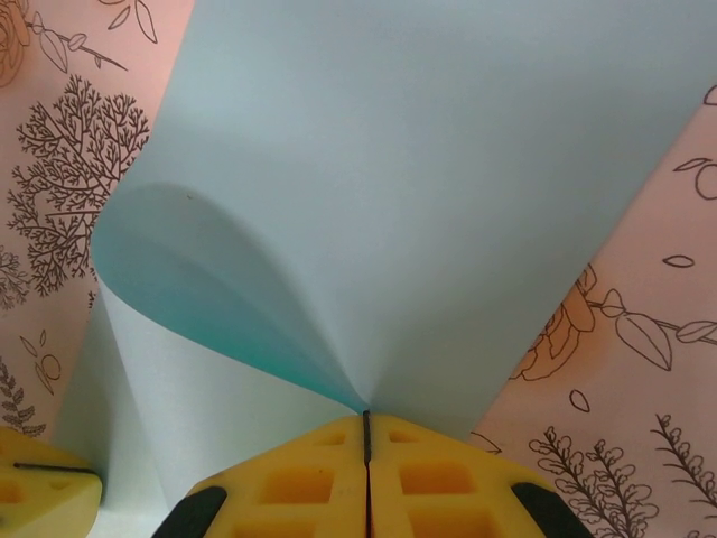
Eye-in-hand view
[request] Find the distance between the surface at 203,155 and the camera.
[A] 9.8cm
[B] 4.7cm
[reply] A
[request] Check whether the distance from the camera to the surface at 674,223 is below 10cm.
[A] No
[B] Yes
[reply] B
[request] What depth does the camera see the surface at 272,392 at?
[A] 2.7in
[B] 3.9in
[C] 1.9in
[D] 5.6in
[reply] B
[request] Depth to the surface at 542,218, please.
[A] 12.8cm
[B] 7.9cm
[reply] B
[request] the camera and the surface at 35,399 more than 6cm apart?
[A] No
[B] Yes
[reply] B
